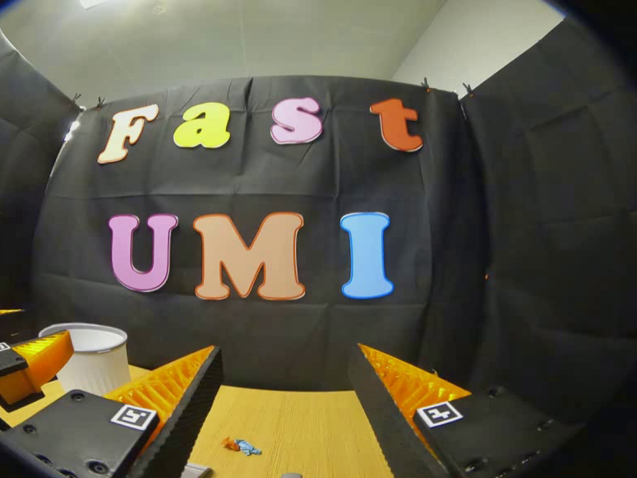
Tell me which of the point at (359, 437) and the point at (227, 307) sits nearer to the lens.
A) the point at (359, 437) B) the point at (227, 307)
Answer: A
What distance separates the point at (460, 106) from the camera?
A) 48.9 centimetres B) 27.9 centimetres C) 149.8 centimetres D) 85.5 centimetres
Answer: D
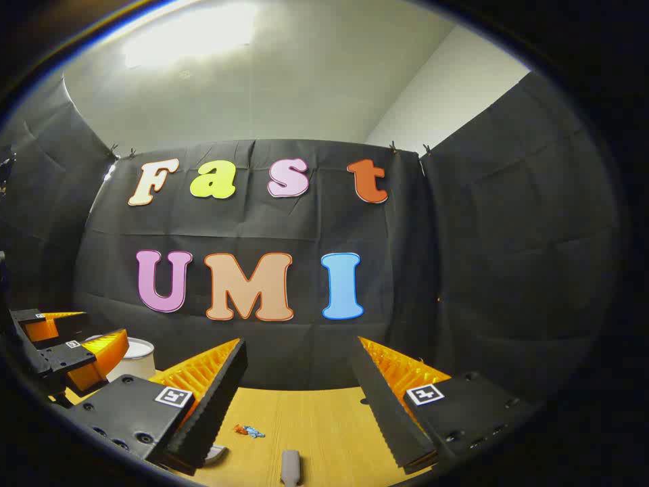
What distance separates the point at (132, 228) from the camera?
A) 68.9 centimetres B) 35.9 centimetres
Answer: A
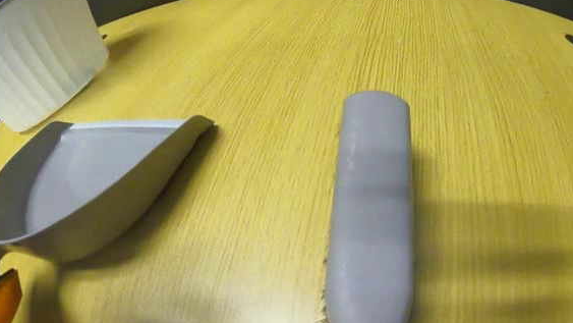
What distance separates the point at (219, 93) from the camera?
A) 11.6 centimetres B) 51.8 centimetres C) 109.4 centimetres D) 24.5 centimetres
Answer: D
